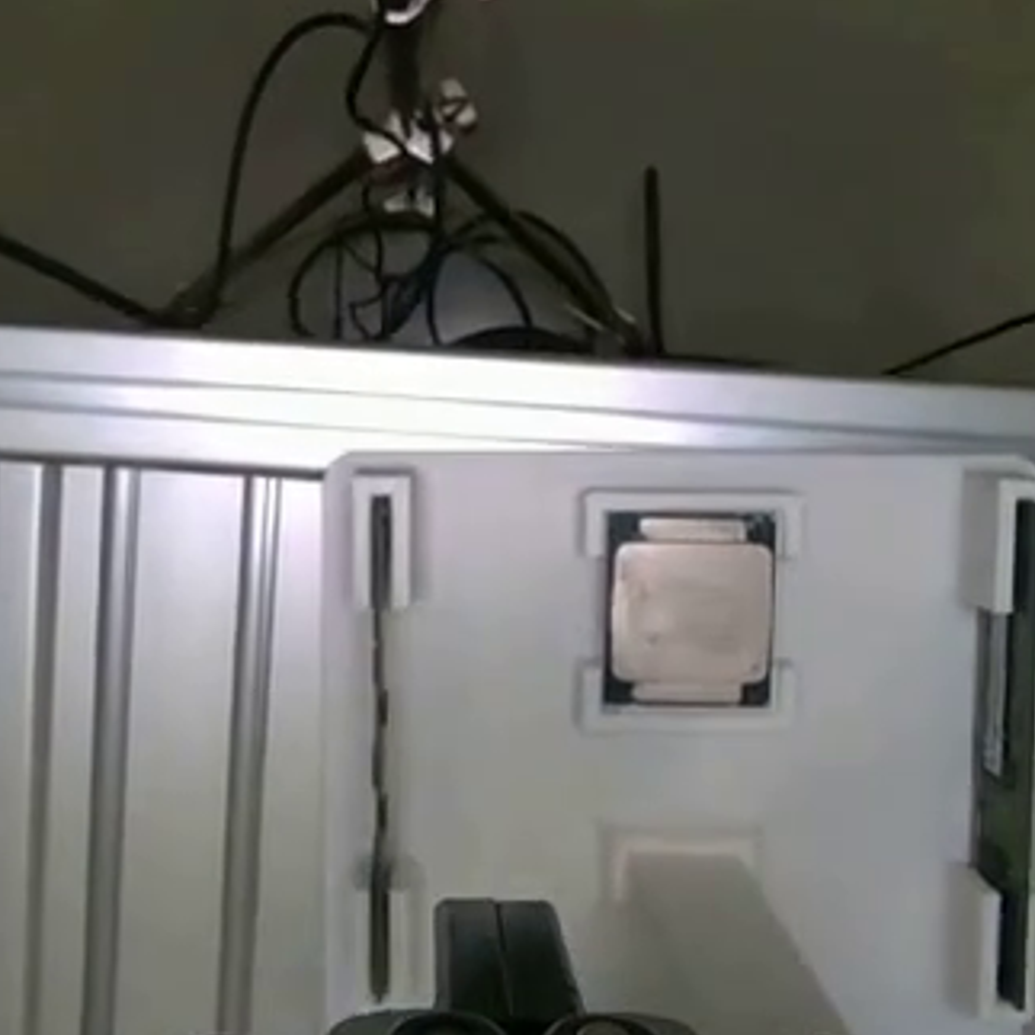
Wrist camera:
What's the actual width across the square silver processor chip (centimeters)? Format: JSON
Answer: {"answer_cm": 4.3}
